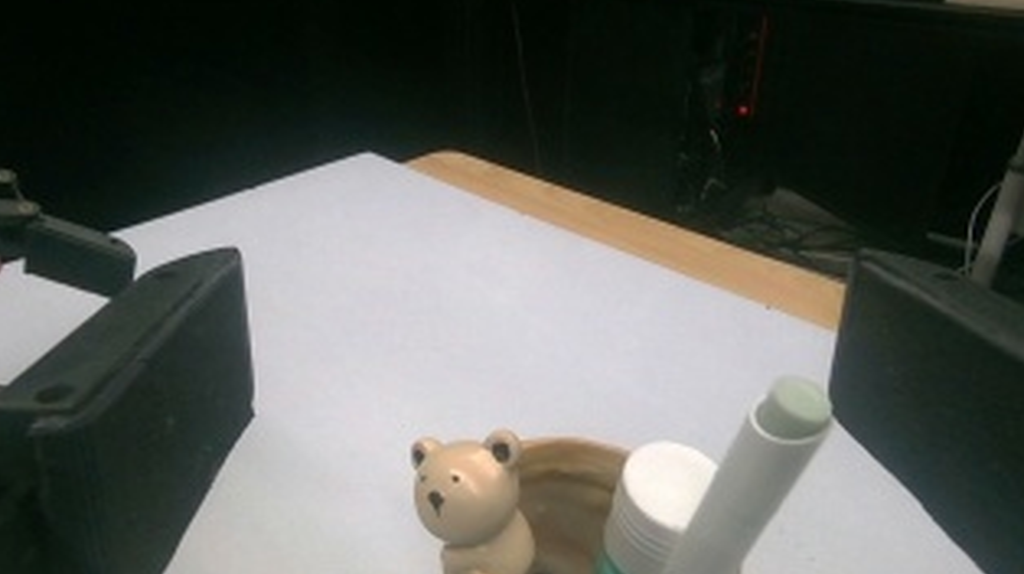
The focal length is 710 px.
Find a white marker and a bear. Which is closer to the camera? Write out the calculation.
White marker: pixel (787, 425), depth ≈ 12.0 cm
Bear: pixel (471, 513), depth ≈ 17.2 cm
Compare the depths: 12.0 < 17.2
Closer to the camera: white marker
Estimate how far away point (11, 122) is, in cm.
92.3
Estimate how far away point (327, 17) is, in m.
1.248
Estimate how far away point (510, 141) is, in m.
1.585
